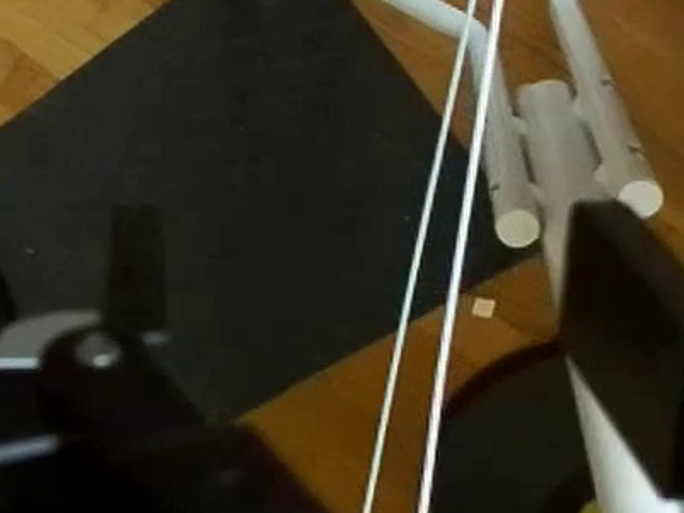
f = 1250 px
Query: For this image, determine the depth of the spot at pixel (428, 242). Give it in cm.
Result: It's roughly 123.7 centimetres from the lens.
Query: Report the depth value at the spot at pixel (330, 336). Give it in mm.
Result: About 1296 millimetres from the camera.
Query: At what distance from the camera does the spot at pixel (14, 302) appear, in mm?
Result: I'd say 1302 millimetres.
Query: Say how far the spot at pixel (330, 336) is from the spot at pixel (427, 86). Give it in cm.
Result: Somewhere around 29.0 centimetres.
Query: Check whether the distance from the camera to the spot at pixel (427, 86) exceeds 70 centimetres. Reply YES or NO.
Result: YES
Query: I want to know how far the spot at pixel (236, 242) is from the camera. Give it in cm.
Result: Approximately 124.8 centimetres.
